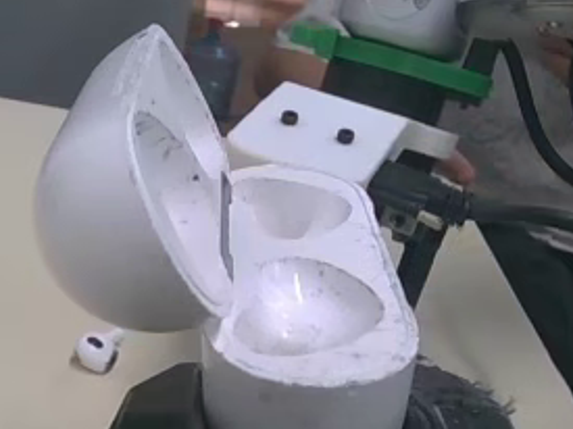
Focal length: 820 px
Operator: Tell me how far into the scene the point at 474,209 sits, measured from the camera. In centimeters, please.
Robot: 31.3
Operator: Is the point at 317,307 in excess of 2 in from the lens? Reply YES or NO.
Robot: YES.
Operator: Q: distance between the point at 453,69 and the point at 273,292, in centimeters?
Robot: 23.5
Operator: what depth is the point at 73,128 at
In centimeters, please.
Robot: 7.8
